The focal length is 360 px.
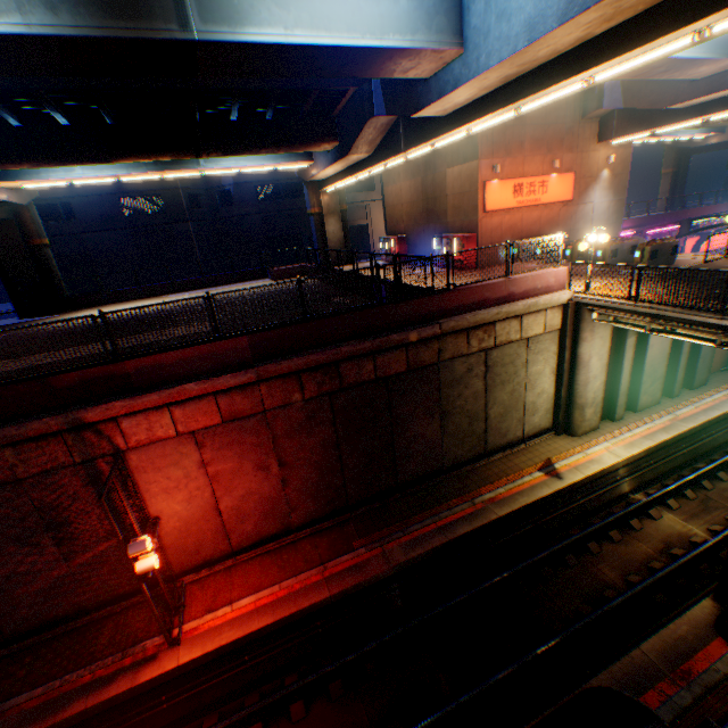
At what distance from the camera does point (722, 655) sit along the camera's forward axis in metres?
7.96

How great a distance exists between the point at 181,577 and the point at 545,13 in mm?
17593

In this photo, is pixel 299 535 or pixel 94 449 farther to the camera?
pixel 299 535

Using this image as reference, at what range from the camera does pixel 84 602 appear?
1050cm

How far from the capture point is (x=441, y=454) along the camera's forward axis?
14133 mm

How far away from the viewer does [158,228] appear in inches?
1410

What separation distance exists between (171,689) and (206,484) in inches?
195

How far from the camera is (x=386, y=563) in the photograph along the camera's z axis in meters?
11.1

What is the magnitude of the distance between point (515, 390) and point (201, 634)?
13.1 m

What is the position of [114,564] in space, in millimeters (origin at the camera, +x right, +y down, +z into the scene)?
(-7202, 5791, 10500)

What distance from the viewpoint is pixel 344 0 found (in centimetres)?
898

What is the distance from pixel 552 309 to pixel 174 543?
1529 cm

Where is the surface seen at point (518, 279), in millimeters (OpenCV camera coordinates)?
(5594, -3076, 13211)

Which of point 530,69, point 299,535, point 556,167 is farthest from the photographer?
point 556,167

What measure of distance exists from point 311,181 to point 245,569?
92.0 feet

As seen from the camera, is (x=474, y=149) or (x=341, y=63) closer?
(x=341, y=63)

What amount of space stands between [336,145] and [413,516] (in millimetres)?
19654

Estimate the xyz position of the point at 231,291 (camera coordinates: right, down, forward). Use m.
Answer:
(-3.55, -1.93, 9.74)

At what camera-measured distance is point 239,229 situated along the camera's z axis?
129 feet

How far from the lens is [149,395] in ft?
30.6

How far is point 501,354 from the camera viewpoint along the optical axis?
45.0 ft

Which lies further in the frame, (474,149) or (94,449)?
(474,149)

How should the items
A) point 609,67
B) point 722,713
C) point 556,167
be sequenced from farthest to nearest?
point 556,167 → point 609,67 → point 722,713
